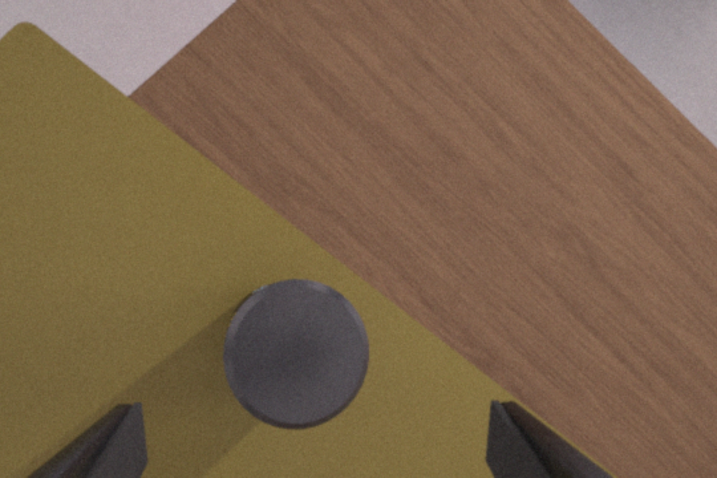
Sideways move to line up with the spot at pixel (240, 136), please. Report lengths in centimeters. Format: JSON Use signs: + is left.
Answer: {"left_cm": 5.5}
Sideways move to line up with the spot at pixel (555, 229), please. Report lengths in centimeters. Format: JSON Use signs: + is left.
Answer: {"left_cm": -20.0}
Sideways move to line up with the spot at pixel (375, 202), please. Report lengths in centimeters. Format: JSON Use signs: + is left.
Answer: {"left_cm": -4.8}
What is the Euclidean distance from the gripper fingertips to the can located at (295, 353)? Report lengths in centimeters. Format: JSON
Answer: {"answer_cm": 11.5}
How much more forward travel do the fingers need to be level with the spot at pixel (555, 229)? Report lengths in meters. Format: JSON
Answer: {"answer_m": 0.275}
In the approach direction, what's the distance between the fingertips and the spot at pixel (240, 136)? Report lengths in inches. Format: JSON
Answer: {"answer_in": 10.2}
